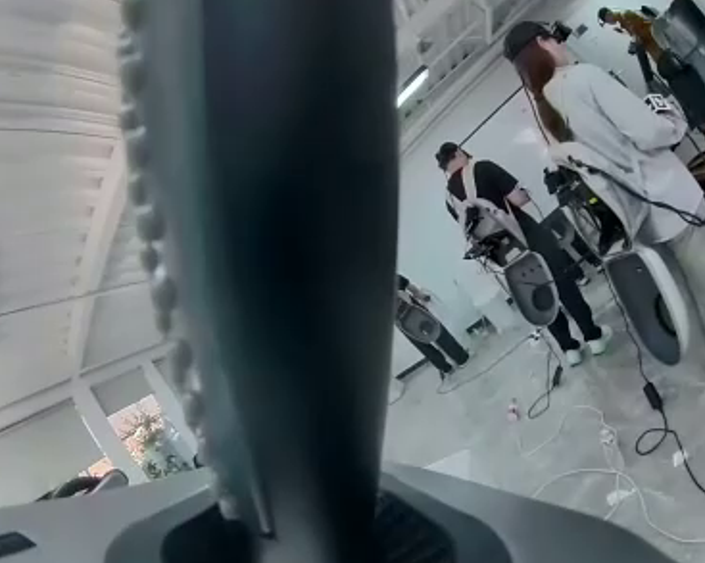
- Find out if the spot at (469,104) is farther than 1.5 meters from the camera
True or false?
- True.
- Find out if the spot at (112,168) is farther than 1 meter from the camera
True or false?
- True.
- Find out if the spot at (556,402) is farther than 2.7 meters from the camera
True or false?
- False.
